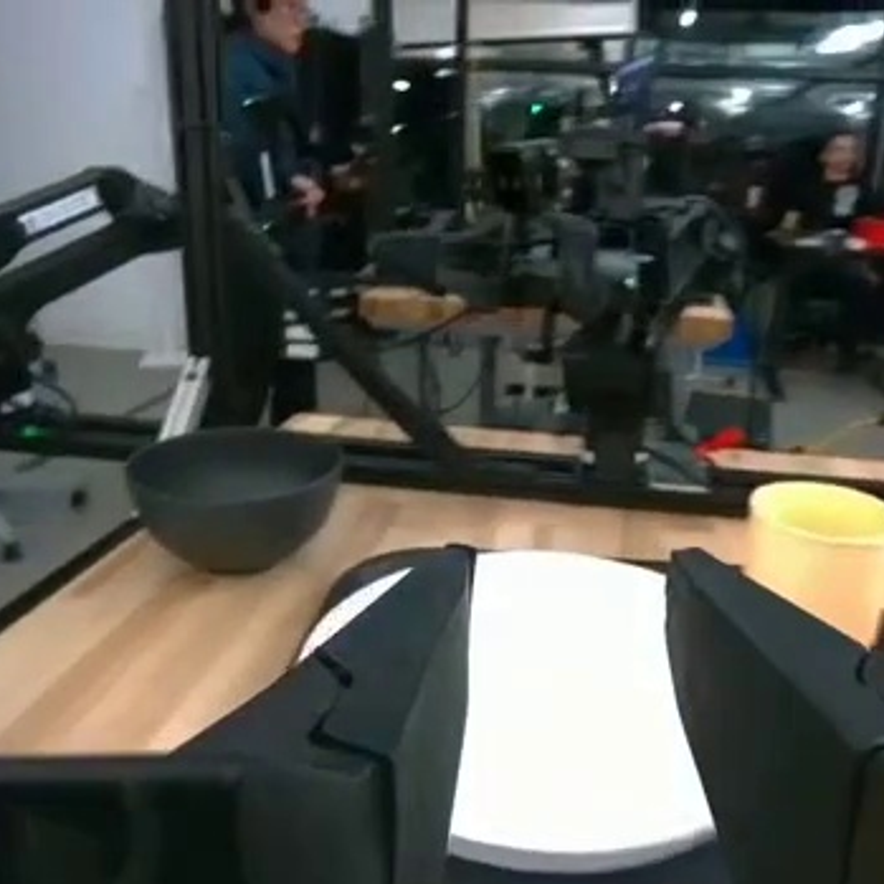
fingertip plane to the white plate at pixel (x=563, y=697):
0.283 metres
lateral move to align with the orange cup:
right: 0.174 metres
